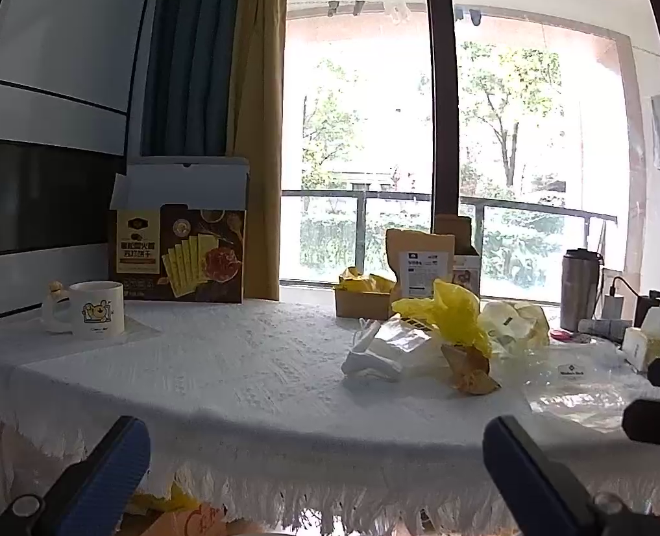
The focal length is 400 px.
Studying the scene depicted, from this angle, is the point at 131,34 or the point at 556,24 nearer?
the point at 131,34

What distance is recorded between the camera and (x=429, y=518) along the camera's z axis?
316 mm

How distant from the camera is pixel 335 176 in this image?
8.499 ft

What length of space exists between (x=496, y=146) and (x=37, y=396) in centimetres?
265.3

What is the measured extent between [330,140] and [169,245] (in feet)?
6.272

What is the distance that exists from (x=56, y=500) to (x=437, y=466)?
1.066 ft

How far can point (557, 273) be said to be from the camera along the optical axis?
7.624 feet

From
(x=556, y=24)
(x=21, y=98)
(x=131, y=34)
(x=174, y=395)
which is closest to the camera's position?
(x=174, y=395)

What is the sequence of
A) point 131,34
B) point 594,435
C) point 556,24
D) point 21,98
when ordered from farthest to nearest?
point 556,24, point 131,34, point 21,98, point 594,435

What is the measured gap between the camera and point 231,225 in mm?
874

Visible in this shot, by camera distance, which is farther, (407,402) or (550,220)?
(550,220)

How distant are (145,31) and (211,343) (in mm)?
986

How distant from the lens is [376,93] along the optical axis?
2285mm

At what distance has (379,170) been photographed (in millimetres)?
2507

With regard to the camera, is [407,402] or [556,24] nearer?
[407,402]

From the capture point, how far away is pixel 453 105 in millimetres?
987

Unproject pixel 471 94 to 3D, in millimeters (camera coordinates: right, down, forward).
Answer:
(939, -1168, 2359)

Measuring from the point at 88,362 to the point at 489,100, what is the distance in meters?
2.656

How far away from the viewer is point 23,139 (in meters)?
0.638

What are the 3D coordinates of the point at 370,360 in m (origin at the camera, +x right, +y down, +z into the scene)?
(0.048, 0.109, 0.465)

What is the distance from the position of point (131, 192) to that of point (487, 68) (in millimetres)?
2367

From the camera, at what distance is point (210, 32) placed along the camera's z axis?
0.898 metres

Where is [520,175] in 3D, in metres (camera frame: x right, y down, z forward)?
(1.245, -0.626, 2.354)
